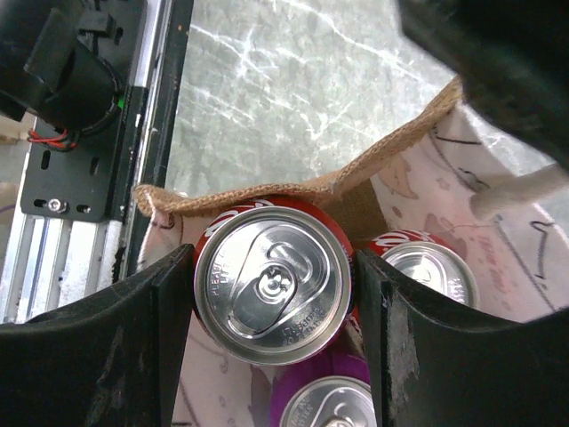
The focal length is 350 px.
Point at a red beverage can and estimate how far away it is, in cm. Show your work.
Pixel: (273, 277)
Edge pixels: (273, 197), (273, 365)
Size in the image = 365 - 197 = 168 px
True size: about 6.0 cm
Depth = focal length * true size / size in the image = 350 * 6.0 / 168 = 12.5 cm
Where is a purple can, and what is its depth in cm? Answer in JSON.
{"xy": [324, 390], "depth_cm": 15.9}
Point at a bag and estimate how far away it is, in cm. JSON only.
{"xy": [425, 178], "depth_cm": 18.4}
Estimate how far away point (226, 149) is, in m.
0.288
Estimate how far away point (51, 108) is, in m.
0.232
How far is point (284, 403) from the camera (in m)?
0.162
